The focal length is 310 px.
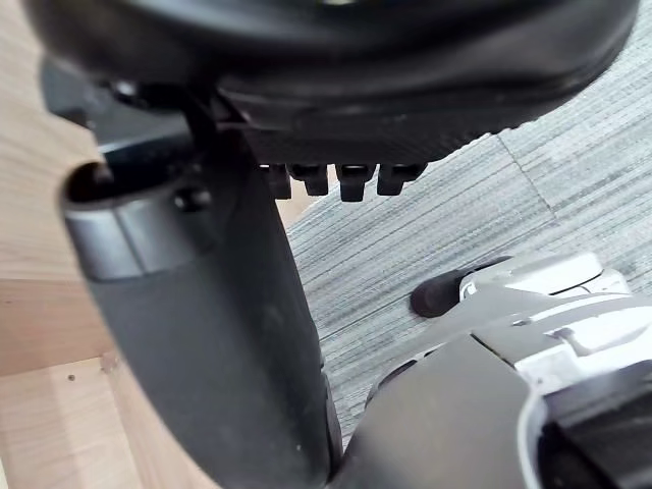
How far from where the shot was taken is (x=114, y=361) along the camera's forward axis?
65.7 centimetres

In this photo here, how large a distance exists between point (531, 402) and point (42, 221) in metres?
0.379

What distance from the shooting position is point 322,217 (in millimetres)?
642

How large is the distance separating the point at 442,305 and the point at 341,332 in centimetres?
19.9

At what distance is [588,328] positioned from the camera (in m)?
0.084

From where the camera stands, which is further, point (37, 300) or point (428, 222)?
point (428, 222)

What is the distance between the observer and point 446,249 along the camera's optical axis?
1.834 ft

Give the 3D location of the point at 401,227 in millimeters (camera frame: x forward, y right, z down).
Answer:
(588, 135, -34)

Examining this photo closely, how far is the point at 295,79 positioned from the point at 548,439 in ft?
0.277

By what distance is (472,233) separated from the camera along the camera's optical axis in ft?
1.797

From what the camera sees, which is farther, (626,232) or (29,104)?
(626,232)

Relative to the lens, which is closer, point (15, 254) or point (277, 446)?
point (277, 446)

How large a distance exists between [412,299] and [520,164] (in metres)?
0.299

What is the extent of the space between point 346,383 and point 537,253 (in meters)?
0.410

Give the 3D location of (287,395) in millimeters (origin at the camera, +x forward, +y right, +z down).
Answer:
(62, -9, 30)

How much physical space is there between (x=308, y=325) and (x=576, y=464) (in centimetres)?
5.6

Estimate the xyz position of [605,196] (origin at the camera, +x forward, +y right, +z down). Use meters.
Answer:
(0.493, 0.441, -0.079)

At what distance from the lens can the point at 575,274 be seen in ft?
0.731

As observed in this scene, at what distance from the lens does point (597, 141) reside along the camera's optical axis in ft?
1.652

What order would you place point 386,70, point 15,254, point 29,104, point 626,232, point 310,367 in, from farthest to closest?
point 626,232, point 15,254, point 29,104, point 310,367, point 386,70

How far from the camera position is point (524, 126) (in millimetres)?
540

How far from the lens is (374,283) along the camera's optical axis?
1.951 feet

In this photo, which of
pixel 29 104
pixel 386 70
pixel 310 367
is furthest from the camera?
pixel 29 104
